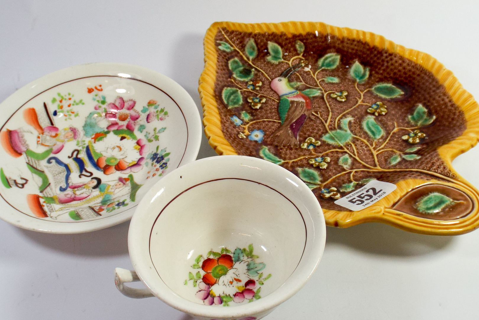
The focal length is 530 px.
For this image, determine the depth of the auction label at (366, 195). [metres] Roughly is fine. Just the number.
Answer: 0.30
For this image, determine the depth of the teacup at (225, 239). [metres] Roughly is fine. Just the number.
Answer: 0.30
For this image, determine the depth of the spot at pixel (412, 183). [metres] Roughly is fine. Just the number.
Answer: 0.30
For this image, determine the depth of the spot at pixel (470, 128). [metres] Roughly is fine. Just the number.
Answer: 0.33
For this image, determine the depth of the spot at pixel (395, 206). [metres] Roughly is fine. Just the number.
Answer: 0.29
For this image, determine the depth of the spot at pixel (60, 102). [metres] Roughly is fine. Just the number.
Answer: 0.37
